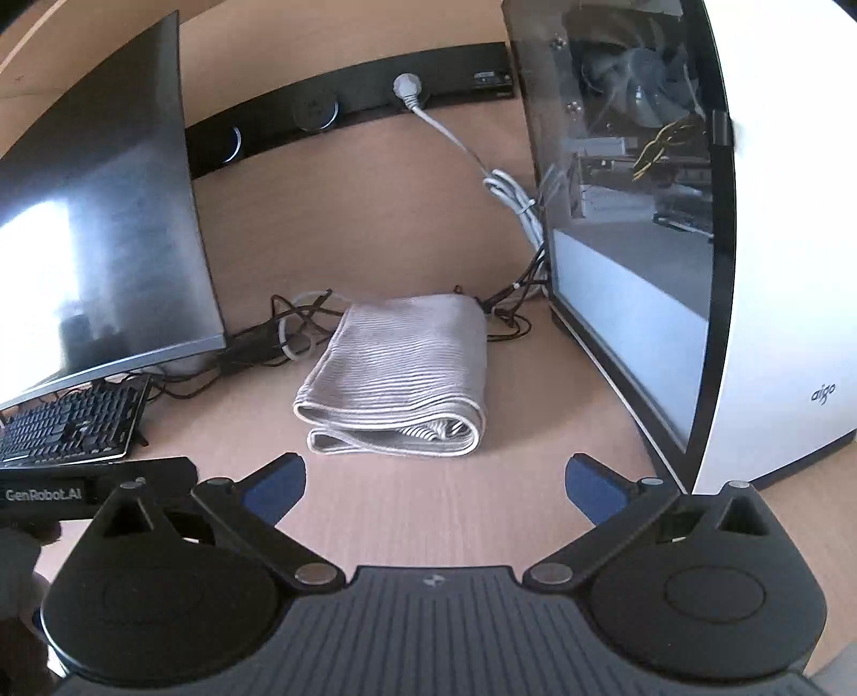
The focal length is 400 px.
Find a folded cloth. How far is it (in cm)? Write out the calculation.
Location: (402, 375)
Edges: (312, 369), (485, 373)
Span in pixels = √((485 - 312)² + (373 - 369)²) = 173 px
Physical span ≈ 15.7 cm
Depth = focal length · physical span / span in pixels = 400 · 15.7 / 173 = 36.3 cm
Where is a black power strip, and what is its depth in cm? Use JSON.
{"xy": [348, 107], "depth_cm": 43.9}
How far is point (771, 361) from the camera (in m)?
0.147
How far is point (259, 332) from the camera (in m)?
0.556
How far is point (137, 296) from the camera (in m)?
0.369
